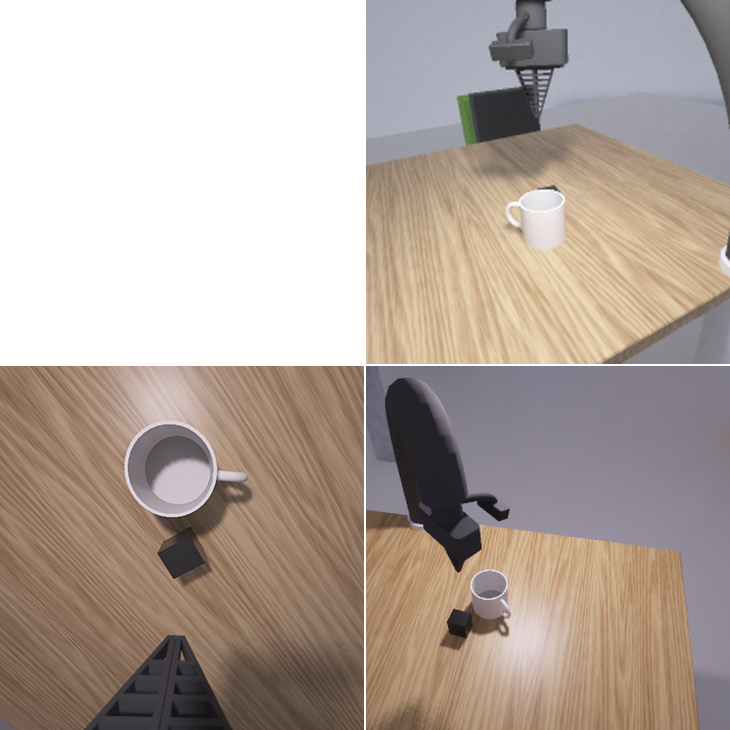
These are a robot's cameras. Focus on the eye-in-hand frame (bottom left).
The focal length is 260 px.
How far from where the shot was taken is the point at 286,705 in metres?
0.421

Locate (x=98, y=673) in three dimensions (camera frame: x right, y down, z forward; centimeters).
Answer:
(-13.4, 20.3, 42.4)

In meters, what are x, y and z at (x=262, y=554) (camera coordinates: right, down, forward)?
(0.113, 0.009, 0.349)

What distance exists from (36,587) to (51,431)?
0.701 ft

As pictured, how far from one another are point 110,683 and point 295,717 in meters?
0.319

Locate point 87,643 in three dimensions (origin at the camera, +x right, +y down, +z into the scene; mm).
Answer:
(-145, 148, 408)

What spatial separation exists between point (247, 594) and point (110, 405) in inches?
11.89

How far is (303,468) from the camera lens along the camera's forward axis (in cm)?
31.3

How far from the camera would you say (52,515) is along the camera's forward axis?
0.353m

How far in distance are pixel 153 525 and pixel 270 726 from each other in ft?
1.322

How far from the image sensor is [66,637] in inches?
16.04

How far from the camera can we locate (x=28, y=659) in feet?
1.392

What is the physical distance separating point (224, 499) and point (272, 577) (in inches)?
5.17

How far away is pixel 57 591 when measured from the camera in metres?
0.385

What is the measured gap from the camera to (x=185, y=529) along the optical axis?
1.126ft

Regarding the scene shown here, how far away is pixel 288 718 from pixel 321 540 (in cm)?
31.8

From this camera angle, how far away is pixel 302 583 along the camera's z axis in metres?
0.357

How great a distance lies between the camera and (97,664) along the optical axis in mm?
419
